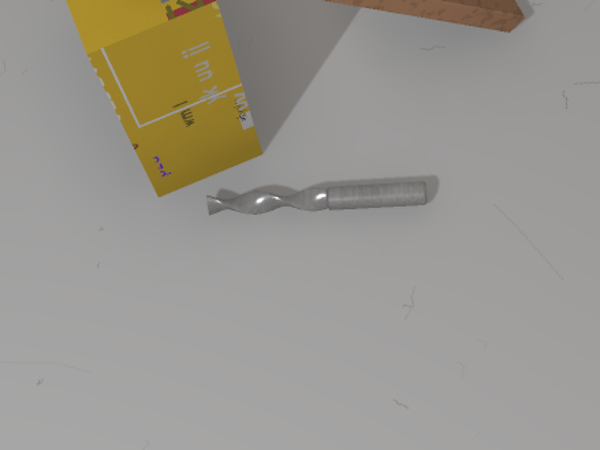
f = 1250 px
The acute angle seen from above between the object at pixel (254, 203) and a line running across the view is 1°.
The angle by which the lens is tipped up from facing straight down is 24°.
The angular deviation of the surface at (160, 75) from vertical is 0°.
